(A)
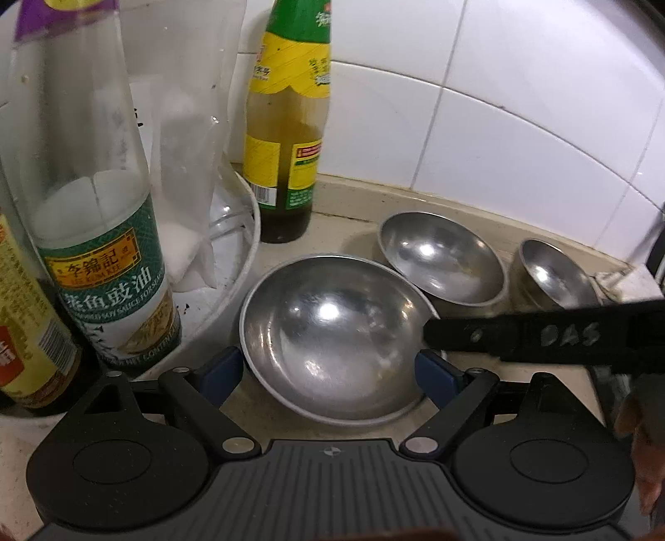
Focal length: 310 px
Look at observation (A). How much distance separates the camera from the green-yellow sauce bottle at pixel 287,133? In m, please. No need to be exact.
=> 0.21
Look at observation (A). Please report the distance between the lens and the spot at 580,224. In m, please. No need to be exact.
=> 0.34
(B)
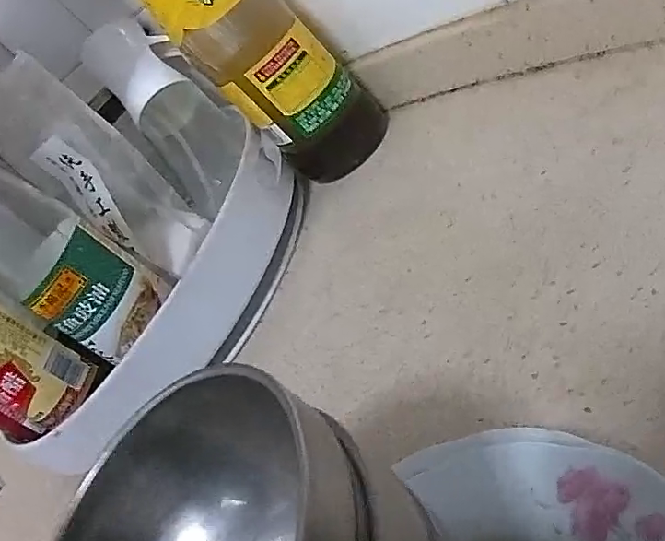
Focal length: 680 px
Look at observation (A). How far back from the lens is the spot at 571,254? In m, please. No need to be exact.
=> 0.36
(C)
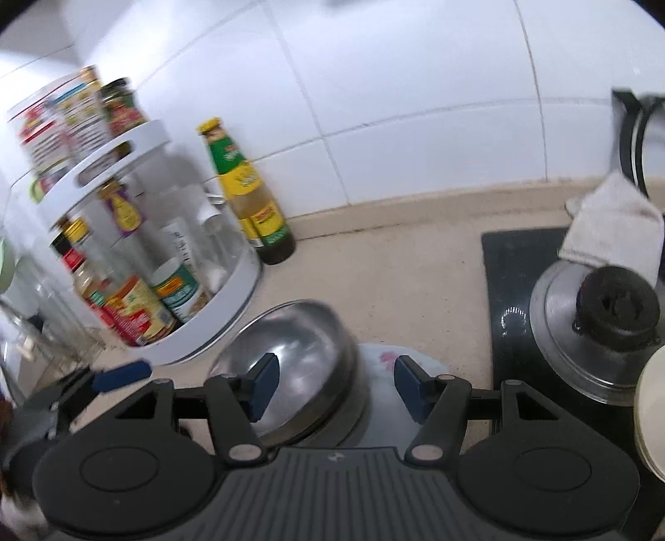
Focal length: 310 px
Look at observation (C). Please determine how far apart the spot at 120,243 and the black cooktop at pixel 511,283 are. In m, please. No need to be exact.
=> 0.49
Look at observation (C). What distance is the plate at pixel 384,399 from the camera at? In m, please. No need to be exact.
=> 0.26
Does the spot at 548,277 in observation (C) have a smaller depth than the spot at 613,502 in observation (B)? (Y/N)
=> N
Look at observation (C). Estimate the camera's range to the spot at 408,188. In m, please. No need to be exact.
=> 0.46
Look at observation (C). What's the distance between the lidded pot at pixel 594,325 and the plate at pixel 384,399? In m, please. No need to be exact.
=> 0.21
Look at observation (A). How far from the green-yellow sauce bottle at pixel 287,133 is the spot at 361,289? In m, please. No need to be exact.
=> 0.13
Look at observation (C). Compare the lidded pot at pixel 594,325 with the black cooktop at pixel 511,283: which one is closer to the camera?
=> lidded pot
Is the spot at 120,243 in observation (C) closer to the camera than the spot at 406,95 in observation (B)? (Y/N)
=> Y
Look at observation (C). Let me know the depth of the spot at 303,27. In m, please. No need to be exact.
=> 0.31
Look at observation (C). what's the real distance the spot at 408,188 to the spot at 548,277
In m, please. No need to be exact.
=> 0.25
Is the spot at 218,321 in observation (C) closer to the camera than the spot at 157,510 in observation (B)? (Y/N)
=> N
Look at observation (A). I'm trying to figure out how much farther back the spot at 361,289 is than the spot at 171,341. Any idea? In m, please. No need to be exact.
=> 0.04
